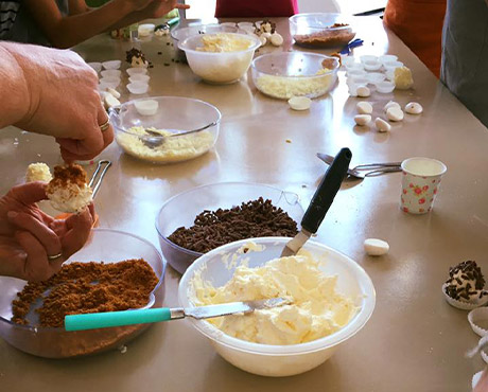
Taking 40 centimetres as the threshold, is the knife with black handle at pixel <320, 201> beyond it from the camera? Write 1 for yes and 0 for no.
1
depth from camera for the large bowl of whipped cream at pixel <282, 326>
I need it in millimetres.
857 millimetres.
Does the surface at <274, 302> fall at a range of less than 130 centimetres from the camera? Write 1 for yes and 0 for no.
1
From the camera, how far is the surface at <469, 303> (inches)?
38.7 inches.
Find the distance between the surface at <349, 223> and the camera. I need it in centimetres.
116.1 centimetres.
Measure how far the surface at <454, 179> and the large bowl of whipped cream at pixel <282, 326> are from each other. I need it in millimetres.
515 millimetres.
